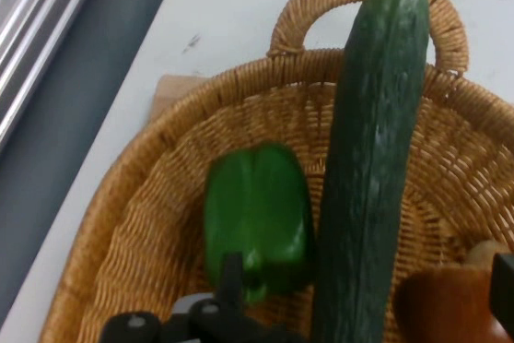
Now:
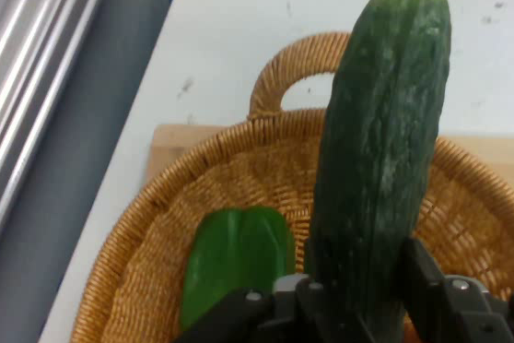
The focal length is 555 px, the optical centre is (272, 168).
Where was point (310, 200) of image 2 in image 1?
[322, 155]
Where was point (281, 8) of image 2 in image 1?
out of view
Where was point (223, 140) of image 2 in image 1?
[240, 75]
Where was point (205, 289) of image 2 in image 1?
[216, 225]
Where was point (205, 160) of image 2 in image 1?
[220, 97]
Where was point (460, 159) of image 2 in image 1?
[489, 105]
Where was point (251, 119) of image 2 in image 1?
[272, 55]
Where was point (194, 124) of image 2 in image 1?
[200, 79]
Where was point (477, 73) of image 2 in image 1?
[492, 45]
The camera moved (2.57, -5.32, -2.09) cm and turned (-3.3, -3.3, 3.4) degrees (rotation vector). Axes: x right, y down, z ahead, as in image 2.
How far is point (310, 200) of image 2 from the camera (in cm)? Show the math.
Same point in image 1: (322, 155)
Lens distortion: small
With the camera's turn undone = (322, 155) rotated by (3.3, 3.3, -3.4) degrees = (353, 119)
Shift in y = 119 − 200 = -81 px
Pixels from centre = 119 − 168 = -49 px
Depth = (focal length × move down − pixels from centre × move ahead) / shift = (555 × (-5.32) − (-49) × (-2.09)) / (-81) = (-2952.6 − 102.41) / (-81) = -3055.01 / (-81) = 37.7 cm
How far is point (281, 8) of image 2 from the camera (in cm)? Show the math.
Same point in image 1: out of view, so can't triangulate
Estimated depth ≈ 46.9 cm
